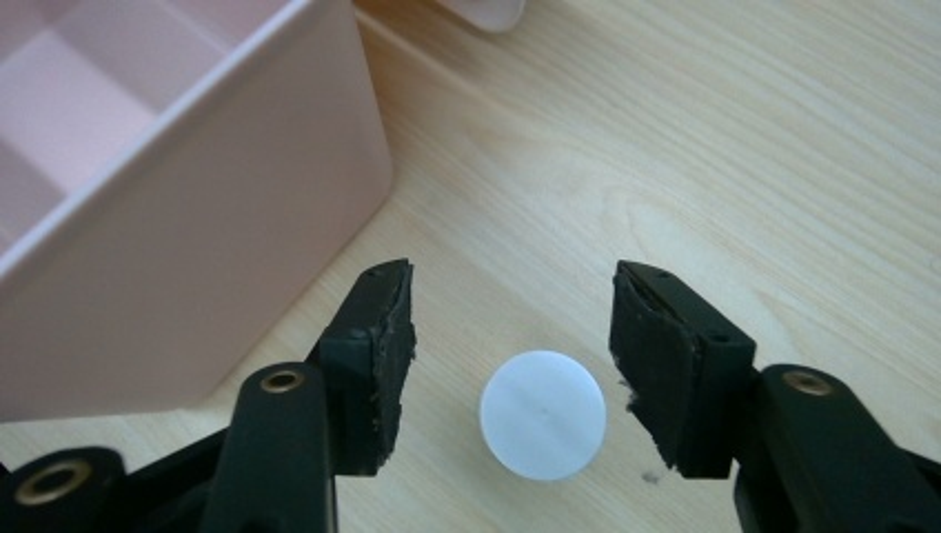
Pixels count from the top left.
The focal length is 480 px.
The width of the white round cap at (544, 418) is 3.9 cm.
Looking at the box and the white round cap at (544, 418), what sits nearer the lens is the box.
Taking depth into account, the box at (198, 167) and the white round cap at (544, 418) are 11.9 cm apart.
